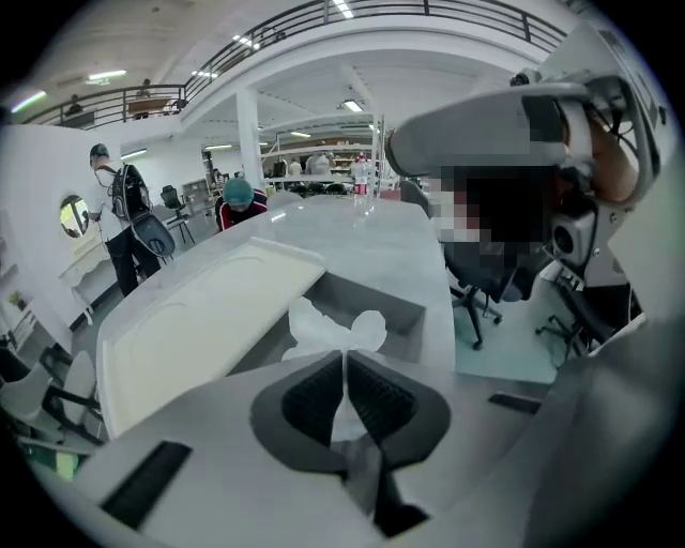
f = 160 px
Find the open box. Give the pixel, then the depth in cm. (378, 306), 19.5 cm
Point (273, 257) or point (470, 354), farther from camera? point (470, 354)
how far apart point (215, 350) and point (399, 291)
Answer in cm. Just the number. 25.1
